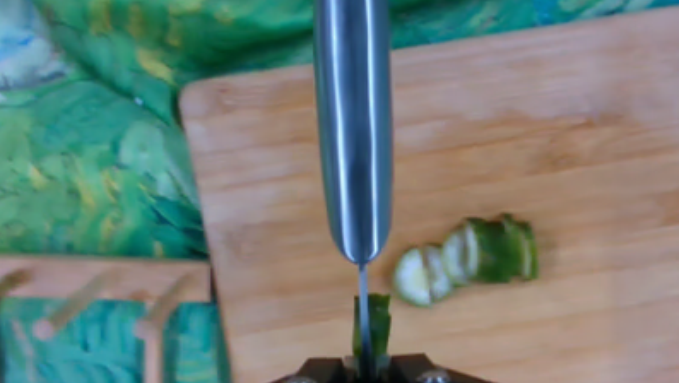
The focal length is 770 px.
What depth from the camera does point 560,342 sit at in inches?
16.95

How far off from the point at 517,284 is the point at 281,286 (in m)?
0.13

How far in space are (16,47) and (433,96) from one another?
225 mm

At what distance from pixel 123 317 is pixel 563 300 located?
0.806ft

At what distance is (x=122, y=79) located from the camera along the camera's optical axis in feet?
1.34

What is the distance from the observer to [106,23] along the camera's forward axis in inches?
15.42

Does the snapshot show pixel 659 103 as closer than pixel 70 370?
Yes

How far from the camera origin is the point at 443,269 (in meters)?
0.42

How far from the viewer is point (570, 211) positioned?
16.53 inches

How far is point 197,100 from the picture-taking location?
1.349 ft

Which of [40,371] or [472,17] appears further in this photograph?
[40,371]

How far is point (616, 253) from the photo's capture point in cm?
42.3

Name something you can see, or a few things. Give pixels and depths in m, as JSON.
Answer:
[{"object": "cucumber", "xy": [471, 255], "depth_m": 0.413}]

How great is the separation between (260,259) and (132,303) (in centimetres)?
7.9

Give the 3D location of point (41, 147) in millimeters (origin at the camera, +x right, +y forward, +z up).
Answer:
(-161, 427, 24)

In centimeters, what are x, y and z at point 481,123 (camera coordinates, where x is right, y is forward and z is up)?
(7.7, 41.3, 3.7)

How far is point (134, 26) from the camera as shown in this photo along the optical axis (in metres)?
0.40
